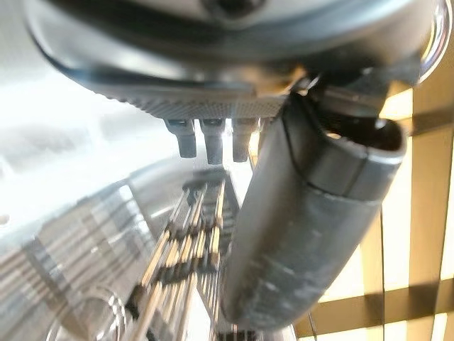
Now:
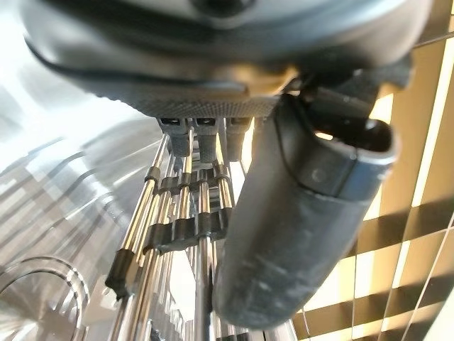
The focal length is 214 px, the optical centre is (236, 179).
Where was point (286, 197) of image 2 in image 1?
on the gripper
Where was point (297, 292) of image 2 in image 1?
on the gripper
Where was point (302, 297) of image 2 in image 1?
on the gripper
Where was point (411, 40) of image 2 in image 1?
on the gripper
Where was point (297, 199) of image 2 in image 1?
on the gripper
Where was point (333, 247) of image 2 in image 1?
on the gripper
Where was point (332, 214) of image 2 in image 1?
on the gripper
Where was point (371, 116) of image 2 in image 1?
on the gripper
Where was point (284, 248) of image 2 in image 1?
on the gripper
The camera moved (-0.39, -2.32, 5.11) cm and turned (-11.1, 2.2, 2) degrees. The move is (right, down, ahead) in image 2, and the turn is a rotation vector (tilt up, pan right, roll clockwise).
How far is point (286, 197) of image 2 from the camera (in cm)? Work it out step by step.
Match in image 1: it moves with the camera, so can't triangulate
Depth ~ 5.0 cm
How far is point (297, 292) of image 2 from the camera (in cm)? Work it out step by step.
Match in image 1: it moves with the camera, so can't triangulate
Depth ~ 6.2 cm
